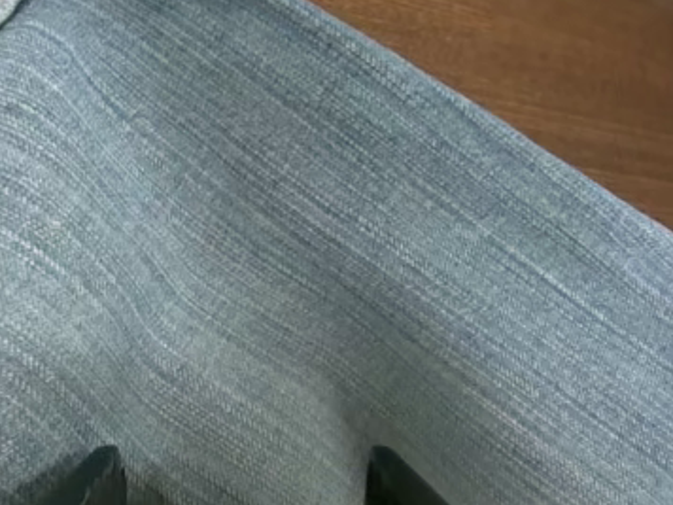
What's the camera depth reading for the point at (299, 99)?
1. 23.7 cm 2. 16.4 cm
2.
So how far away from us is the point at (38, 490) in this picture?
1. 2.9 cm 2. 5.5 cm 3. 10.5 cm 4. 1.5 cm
3.
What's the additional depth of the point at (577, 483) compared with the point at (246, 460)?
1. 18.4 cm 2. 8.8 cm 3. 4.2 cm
3.
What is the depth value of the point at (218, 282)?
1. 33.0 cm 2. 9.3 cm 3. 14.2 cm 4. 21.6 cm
3.
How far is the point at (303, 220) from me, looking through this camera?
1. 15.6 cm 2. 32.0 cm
1.
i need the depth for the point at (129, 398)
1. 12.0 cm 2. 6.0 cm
1.
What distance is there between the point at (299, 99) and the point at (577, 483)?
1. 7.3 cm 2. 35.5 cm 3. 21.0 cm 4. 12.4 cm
4.
